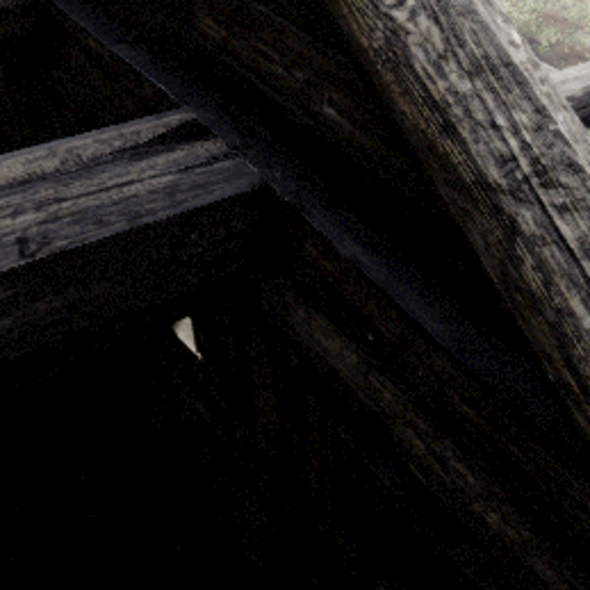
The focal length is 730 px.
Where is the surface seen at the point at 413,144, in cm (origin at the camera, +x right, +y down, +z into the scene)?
(32, -43, 205)

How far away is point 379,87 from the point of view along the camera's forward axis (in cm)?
206

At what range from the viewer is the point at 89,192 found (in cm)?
252

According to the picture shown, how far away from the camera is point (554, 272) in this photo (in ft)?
6.33

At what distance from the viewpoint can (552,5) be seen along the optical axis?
15211 millimetres

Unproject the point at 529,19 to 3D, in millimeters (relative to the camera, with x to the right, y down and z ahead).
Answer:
(4256, -5150, 13405)

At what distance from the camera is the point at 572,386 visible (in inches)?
77.8

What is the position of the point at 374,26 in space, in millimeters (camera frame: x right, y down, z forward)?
(220, -768, 2007)

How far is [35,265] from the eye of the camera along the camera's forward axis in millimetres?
2282

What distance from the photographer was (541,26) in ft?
47.1

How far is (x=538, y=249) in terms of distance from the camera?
194 centimetres

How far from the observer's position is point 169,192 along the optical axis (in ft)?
8.48
